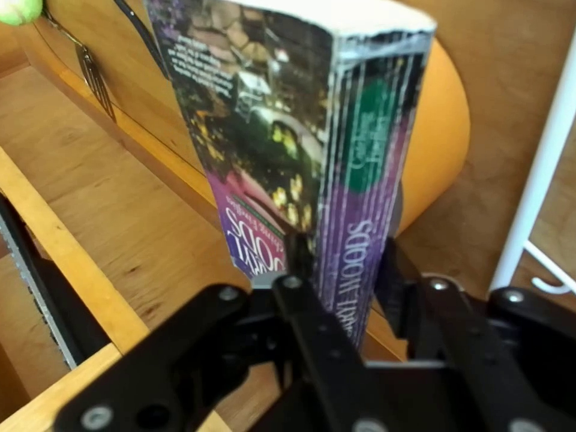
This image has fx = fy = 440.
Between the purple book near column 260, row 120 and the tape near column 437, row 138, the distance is 7.6 centimeters.
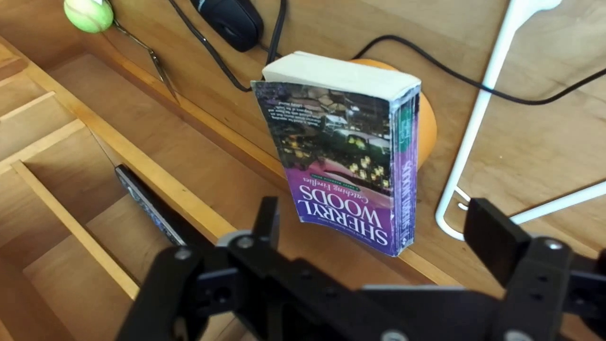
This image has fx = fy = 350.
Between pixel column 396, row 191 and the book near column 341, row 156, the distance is 4.7 centimeters.
